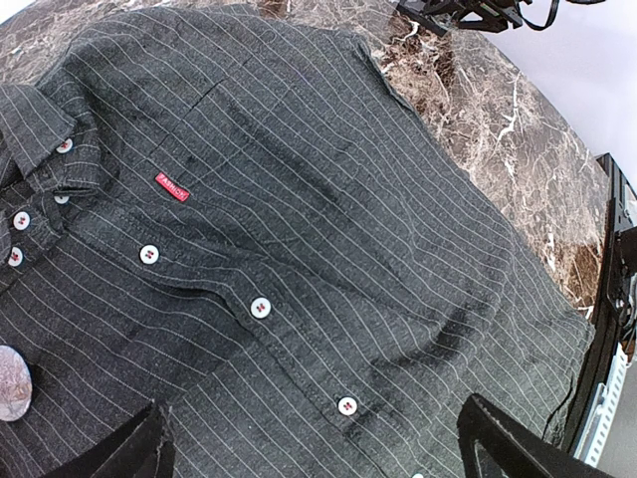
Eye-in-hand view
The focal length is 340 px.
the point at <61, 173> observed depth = 15.8cm
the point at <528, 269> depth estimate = 27.3cm
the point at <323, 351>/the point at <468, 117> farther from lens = the point at <468, 117>
